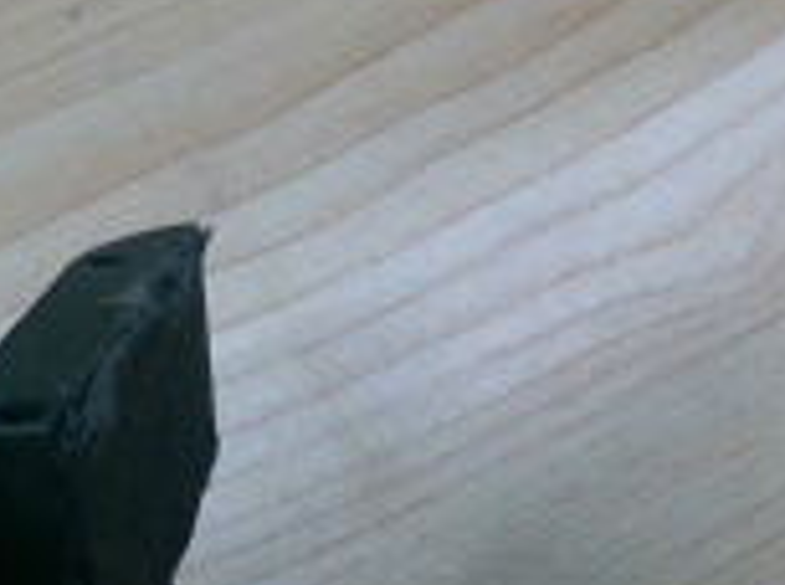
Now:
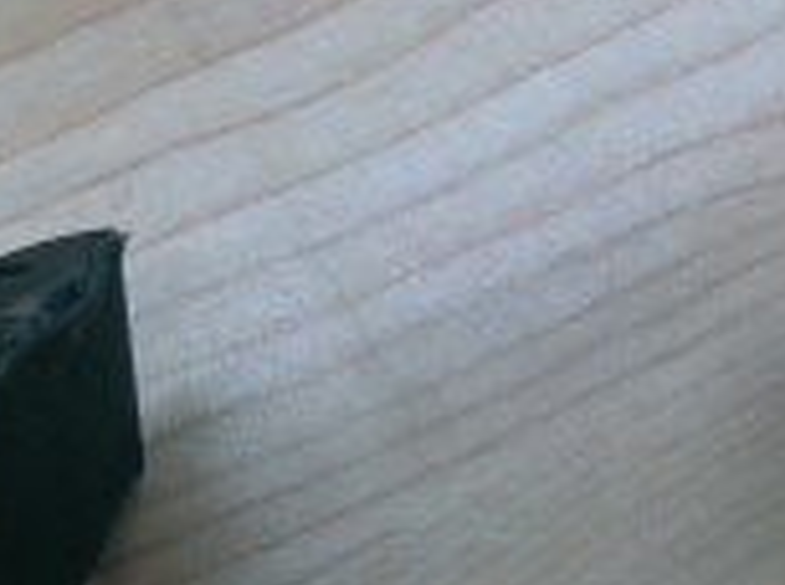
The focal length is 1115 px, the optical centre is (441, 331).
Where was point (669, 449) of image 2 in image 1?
[571, 497]
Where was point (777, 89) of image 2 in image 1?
[663, 218]
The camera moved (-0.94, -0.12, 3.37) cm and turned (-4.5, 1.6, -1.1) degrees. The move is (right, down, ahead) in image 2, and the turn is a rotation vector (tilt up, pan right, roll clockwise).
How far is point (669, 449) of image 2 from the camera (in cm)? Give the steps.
In image 1: (571, 497)
Lens distortion: small
Corrected for the turn = (571, 497) rotated by (4.5, -1.6, 1.1) degrees = (536, 410)
Shift in x = 536 - 669 = -133 px
Pixels from centre = 536 - 441 = 95 px
Depth = (focal length * move right - pixels from centre * move ahead) / shift = (1115 * (-0.94) - 95 * 3.37) / (-133) = (-1048.1 - 320.15) / (-133) = -1368.25 / (-133) = 10.3 cm
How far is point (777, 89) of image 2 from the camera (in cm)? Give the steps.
In image 1: (663, 218)
Lens distortion: small
Corrected for the turn = (663, 218) rotated by (4.5, -1.6, 1.1) degrees = (636, 133)
Shift in x = 636 - 777 = -141 px
Pixels from centre = 636 - 441 = 195 px
Depth = (focal length * move right - pixels from centre * move ahead) / shift = (1115 * (-0.94) - 195 * 3.37) / (-141) = (-1048.1 - 657.15) / (-141) = -1705.25 / (-141) = 12.1 cm
